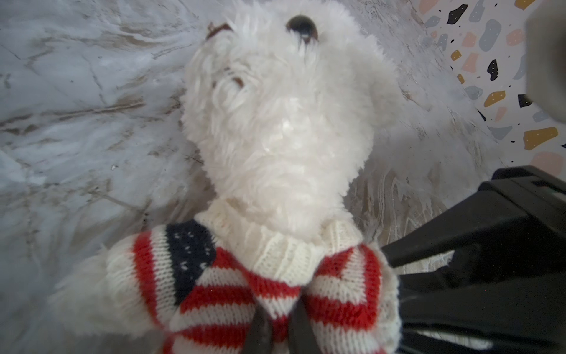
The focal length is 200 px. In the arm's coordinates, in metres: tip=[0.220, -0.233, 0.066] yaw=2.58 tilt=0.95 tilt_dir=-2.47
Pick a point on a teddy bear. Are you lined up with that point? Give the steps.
Teddy bear: at (293, 92)
Where the gripper would land if it went straight down: (243, 294)
Error right in the picture ≈ -0.010 m (measured parallel to the ground, though from here the point appears right of the landing spot)
Error up in the picture ≈ 0.079 m
Picture right, in the arm's axes = (cos(yaw), sin(yaw)) = (cos(2.58), sin(2.58)) = (-0.846, 0.533)
Picture up, in the arm's axes = (-sin(yaw), cos(yaw)) = (-0.533, -0.846)
Move = error right × picture right + error up × picture up = -0.010 × (-0.846, 0.533) + 0.079 × (-0.533, -0.846) = (-0.034, -0.072) m
Target = tip + move = (0.220, -0.233) + (-0.034, -0.072) = (0.186, -0.305) m
Distance to move = √((-0.034)² + (-0.072)²) = 0.080 m
Lined up (within 0.02 m)? 0.080 ≥ 0.02, so no
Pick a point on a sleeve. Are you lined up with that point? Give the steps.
Sleeve: at (124, 290)
Where the gripper would land if it went straight down: (243, 294)
Error right in the picture ≈ -0.064 m
Error up in the picture ≈ 0.006 m
Picture right, in the arm's axes = (cos(yaw), sin(yaw)) = (cos(2.58), sin(2.58)) = (-0.846, 0.533)
Picture up, in the arm's axes = (-sin(yaw), cos(yaw)) = (-0.533, -0.846)
Move = error right × picture right + error up × picture up = -0.064 × (-0.846, 0.533) + 0.006 × (-0.533, -0.846) = (0.051, -0.039) m
Target = tip + move = (0.220, -0.233) + (0.051, -0.039) = (0.271, -0.272) m
Distance to move = √(0.051² + (-0.039)²) = 0.064 m
Lined up (within 0.02 m)? 0.064 ≥ 0.02, so no
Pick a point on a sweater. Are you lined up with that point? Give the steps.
Sweater: at (193, 273)
Where the gripper would land if it went straight down: (243, 294)
Error right in the picture ≈ -0.039 m
Error up in the picture ≈ 0.011 m
Picture right, in the arm's axes = (cos(yaw), sin(yaw)) = (cos(2.58), sin(2.58)) = (-0.846, 0.533)
Picture up, in the arm's axes = (-sin(yaw), cos(yaw)) = (-0.533, -0.846)
Move = error right × picture right + error up × picture up = -0.039 × (-0.846, 0.533) + 0.011 × (-0.533, -0.846) = (0.027, -0.030) m
Target = tip + move = (0.220, -0.233) + (0.027, -0.030) = (0.247, -0.263) m
Distance to move = √(0.027² + (-0.030)²) = 0.040 m
Lined up (within 0.02 m)? 0.040 ≥ 0.02, so no
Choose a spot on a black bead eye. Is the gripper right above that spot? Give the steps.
Black bead eye: at (301, 25)
Where the gripper would land if it went straight down: (243, 294)
Error right in the picture ≈ -0.007 m (measured parallel to the ground, though from here the point appears right of the landing spot)
Error up in the picture ≈ 0.117 m
Picture right, in the arm's axes = (cos(yaw), sin(yaw)) = (cos(2.58), sin(2.58)) = (-0.846, 0.533)
Picture up, in the arm's axes = (-sin(yaw), cos(yaw)) = (-0.533, -0.846)
Move = error right × picture right + error up × picture up = -0.007 × (-0.846, 0.533) + 0.117 × (-0.533, -0.846) = (-0.056, -0.103) m
Target = tip + move = (0.220, -0.233) + (-0.056, -0.103) = (0.164, -0.336) m
Distance to move = √((-0.056)² + (-0.103)²) = 0.117 m
Lined up (within 0.02 m)? 0.117 ≥ 0.02, so no
